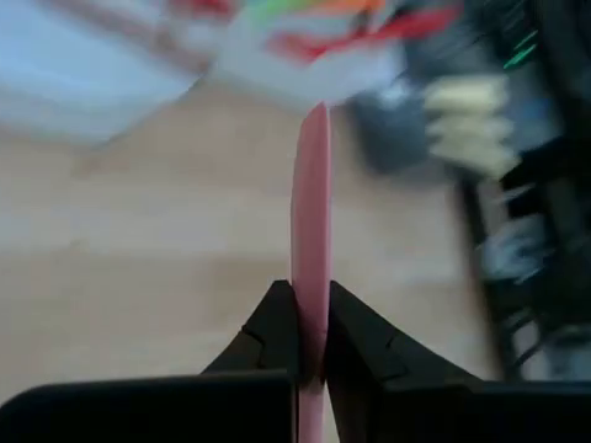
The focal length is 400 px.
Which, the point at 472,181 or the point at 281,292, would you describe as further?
the point at 472,181

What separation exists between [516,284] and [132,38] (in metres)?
0.58

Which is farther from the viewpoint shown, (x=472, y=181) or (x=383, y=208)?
(x=472, y=181)

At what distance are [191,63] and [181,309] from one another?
145 millimetres

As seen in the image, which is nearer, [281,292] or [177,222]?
[281,292]

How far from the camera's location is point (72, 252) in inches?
8.15

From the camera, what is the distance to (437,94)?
49.7cm

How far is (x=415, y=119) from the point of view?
16.69 inches

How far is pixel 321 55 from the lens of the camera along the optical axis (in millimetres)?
370

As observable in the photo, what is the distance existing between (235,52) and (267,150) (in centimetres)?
8.5

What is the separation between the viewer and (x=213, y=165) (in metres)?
0.29

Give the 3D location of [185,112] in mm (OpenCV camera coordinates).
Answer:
(-81, -79, 287)

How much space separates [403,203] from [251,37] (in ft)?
0.94

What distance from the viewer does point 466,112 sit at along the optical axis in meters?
0.51

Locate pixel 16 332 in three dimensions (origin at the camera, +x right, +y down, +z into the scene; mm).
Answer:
(-134, 53, 181)

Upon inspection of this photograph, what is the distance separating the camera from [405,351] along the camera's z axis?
0.07 metres

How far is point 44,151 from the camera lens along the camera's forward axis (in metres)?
0.21
